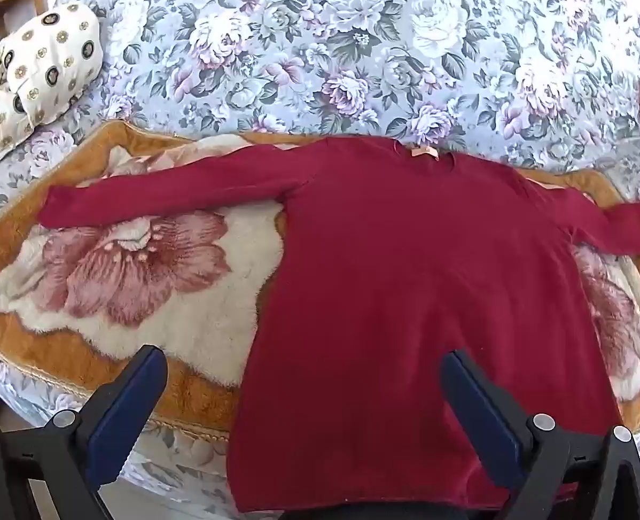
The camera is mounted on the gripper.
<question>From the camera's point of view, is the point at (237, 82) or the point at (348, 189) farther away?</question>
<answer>The point at (237, 82), I'd say.</answer>
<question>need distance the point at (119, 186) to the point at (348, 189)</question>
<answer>About 0.322 meters.</answer>
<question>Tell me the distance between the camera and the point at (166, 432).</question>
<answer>Roughly 0.241 meters from the viewpoint.</answer>
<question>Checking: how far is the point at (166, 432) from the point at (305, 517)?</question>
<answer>0.146 meters</answer>
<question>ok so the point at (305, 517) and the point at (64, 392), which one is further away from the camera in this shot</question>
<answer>The point at (64, 392) lies farther out.</answer>
